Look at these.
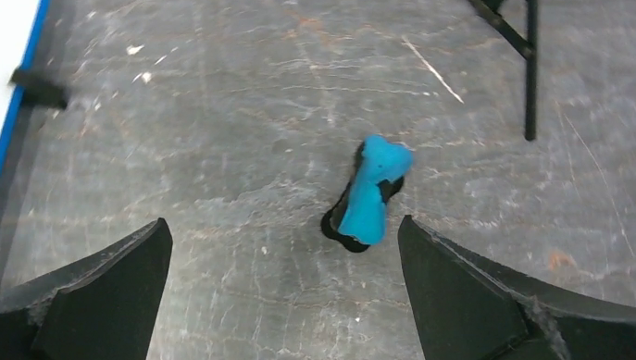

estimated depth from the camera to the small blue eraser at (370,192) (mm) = 268
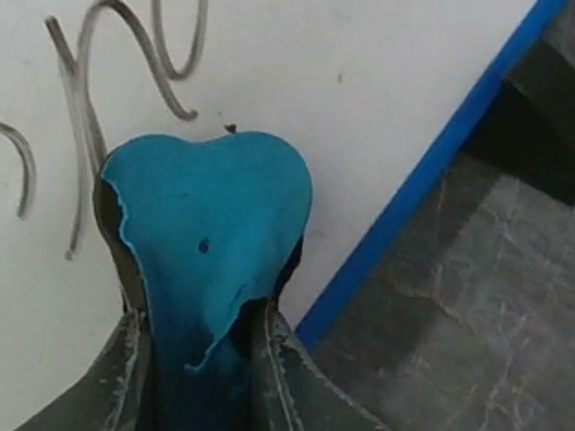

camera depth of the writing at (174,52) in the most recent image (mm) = 155
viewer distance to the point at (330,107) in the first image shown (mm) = 304
